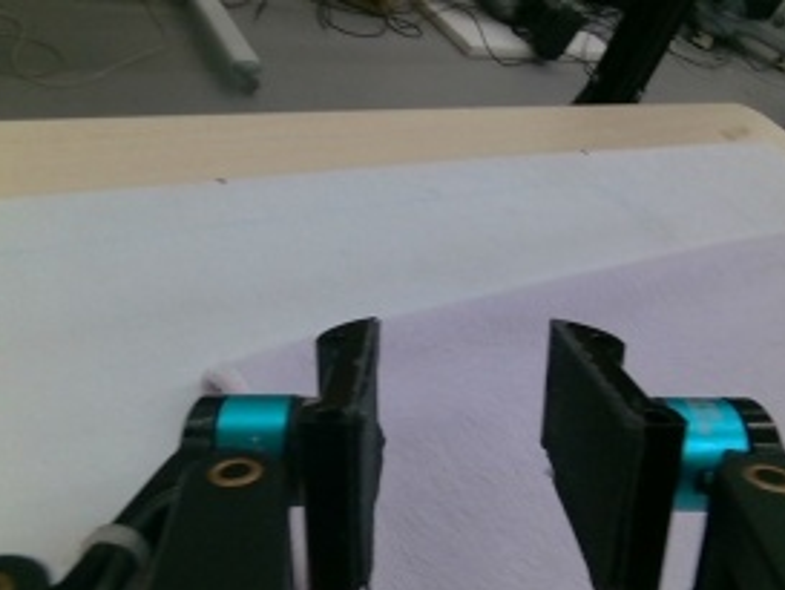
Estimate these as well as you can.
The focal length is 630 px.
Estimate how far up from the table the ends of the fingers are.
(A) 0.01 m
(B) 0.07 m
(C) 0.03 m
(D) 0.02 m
(B) 0.07 m
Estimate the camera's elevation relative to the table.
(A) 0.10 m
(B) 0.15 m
(B) 0.15 m
